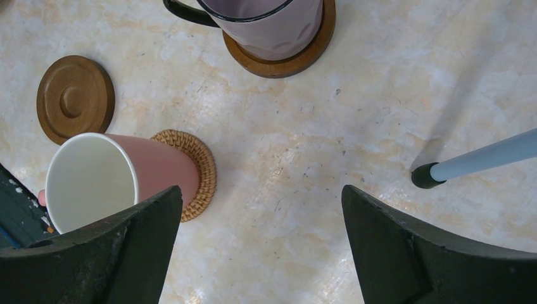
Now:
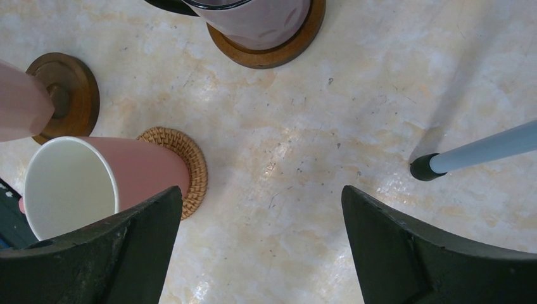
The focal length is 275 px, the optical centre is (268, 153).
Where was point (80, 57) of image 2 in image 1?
[98, 60]
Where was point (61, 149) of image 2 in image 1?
[86, 144]
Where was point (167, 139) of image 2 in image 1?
[179, 141]
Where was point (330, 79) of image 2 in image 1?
[338, 90]
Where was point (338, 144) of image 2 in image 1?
[343, 152]
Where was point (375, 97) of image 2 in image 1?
[380, 108]
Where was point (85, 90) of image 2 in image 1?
[102, 92]
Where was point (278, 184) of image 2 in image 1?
[284, 188]
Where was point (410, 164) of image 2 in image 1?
[411, 172]
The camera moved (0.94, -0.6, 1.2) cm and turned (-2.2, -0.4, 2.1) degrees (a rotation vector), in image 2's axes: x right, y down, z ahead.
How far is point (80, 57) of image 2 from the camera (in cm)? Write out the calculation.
Same point in image 1: (98, 60)
Lens distortion: small
With the camera's turn undone = (98, 60) rotated by (2.2, 0.4, -2.1) degrees = (95, 55)
Shift in x = 95 - 80 = 15 px
Pixels from centre = 95 - 268 = -173 px
Depth = (focal length * move right - pixels from centre * move ahead) / shift = (275 * 0.94 - (-173) * 1.2) / 15 = (258.5 - (-207.6)) / 15 = 466.1 / 15 = 31.1 cm
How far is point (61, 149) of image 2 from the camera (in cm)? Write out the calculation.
Same point in image 1: (86, 144)
Lens distortion: small
With the camera's turn undone = (86, 144) rotated by (2.2, 0.4, -2.1) degrees = (88, 140)
Shift in x = 88 - 61 = 27 px
Pixels from centre = 88 - 268 = -180 px
Depth = (focal length * move right - pixels from centre * move ahead) / shift = (275 * 0.94 - (-180) * 1.2) / 27 = (258.5 - (-216)) / 27 = 474.5 / 27 = 17.6 cm
